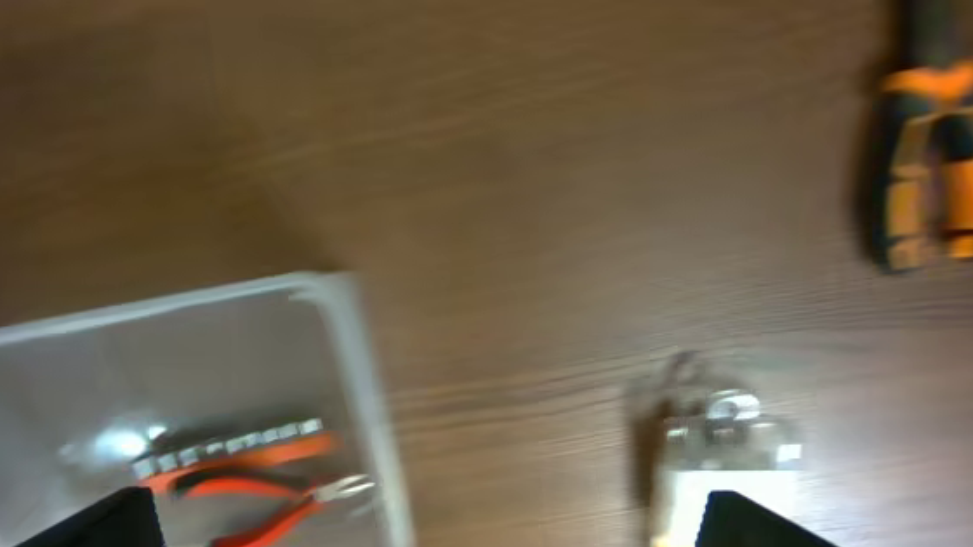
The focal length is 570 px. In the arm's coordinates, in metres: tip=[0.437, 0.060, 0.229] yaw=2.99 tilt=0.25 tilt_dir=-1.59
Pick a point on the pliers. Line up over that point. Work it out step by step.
Pliers: pixel (932, 115)
Where the gripper would land: (438, 296)
Gap right in the image ≈ 0.246 m
Gap up in the image ≈ 0.098 m
Image right, in the arm's axes = (cos(yaw), sin(yaw)) = (cos(2.99), sin(2.99)) = (-0.989, 0.151)
Image up, in the arm's axes = (-sin(yaw), cos(yaw)) = (-0.151, -0.989)
Move = gap right × image right + gap up × image up = 0.246 × (-0.989, 0.151) + 0.098 × (-0.151, -0.989) = (-0.258, -0.060) m
New position = tip + move = (0.437, 0.060) + (-0.258, -0.060) = (0.179, 0.000) m
Length of the move = √((-0.258)² + (-0.060)²) = 0.265 m
Lined up already (within 0.02 m)? 0.265 ≥ 0.02, so no
